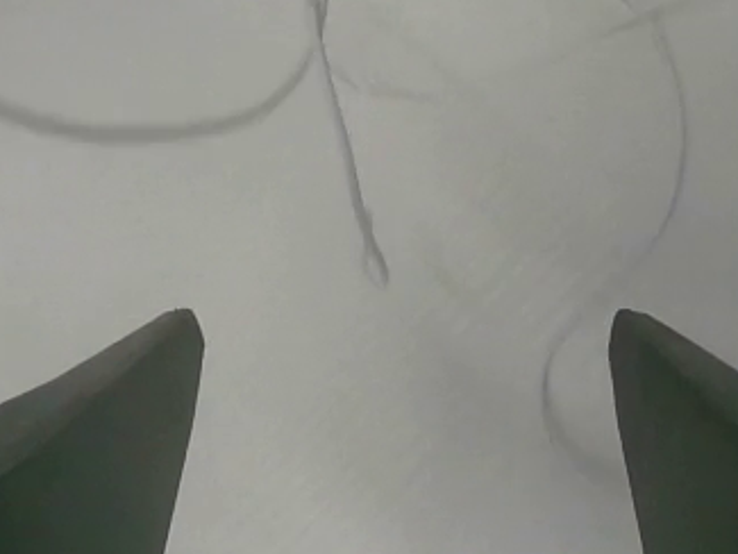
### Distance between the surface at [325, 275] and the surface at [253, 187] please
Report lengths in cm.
4.4 cm.

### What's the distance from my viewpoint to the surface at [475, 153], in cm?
27.7 cm.

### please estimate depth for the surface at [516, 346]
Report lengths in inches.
10.3 in.

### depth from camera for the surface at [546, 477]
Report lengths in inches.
9.9 in.

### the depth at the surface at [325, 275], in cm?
28.9 cm.

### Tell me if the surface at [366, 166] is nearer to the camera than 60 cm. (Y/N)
Y.

